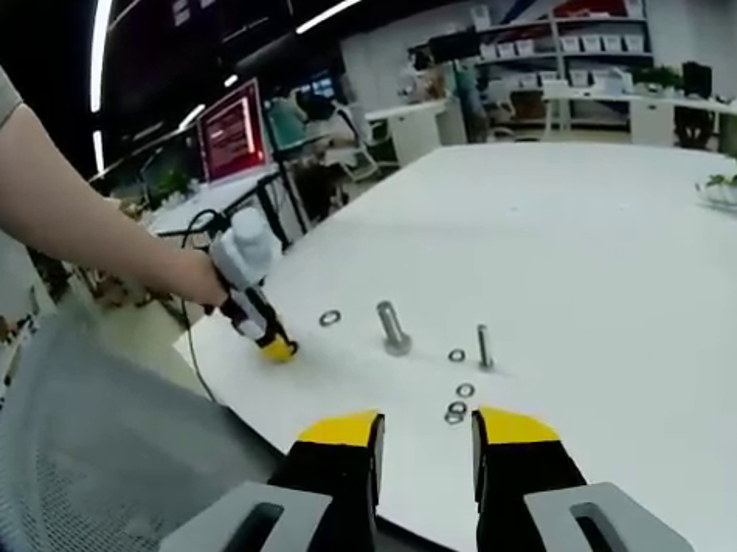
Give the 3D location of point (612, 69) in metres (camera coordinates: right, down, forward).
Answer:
(3.185, -2.854, 2.868)

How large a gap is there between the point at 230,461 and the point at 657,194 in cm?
87.4

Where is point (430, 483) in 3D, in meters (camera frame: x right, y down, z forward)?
(0.047, 0.177, 0.237)

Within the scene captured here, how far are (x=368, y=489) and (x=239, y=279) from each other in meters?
0.32

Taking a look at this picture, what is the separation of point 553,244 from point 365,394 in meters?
0.37

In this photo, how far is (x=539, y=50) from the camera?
3.45 metres

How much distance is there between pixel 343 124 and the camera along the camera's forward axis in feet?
7.95

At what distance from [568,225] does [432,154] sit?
0.80 metres

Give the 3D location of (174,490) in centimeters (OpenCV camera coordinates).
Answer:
(-23.7, 24.7, 27.2)

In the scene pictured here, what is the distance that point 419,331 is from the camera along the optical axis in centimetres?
40.4

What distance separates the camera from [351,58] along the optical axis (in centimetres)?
503.4

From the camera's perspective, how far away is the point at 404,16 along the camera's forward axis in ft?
13.87

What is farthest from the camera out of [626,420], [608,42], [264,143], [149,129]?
[149,129]

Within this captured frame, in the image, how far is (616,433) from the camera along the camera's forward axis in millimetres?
199

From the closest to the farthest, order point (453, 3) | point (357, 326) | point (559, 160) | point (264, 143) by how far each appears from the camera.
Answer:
point (357, 326) < point (264, 143) < point (559, 160) < point (453, 3)

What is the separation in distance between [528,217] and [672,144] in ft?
8.18

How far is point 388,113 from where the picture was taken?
336.4 centimetres

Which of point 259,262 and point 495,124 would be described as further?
point 495,124

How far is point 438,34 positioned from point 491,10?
983 mm

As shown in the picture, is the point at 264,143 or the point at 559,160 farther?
the point at 559,160

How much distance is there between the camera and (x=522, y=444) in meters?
0.08

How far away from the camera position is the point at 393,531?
0.21m
